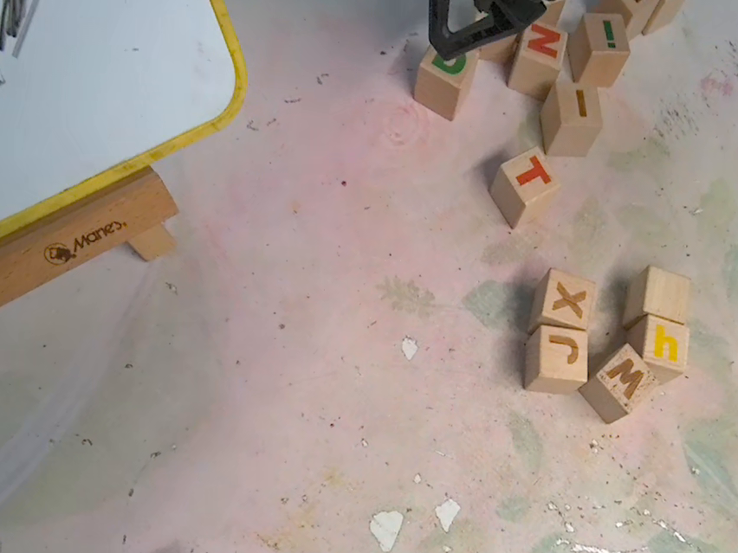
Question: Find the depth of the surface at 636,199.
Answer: Looks like 39.0 centimetres.

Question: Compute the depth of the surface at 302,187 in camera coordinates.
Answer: Close to 38.0 centimetres.

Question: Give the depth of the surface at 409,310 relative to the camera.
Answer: Maybe 35.4 centimetres.

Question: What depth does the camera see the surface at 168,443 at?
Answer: 32.3 centimetres, roughly.

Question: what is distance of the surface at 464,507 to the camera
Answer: It's roughly 31.0 centimetres from the lens.

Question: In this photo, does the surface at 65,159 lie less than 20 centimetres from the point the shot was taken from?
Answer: no

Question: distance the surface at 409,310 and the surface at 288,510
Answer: Somewhere around 12.7 centimetres.

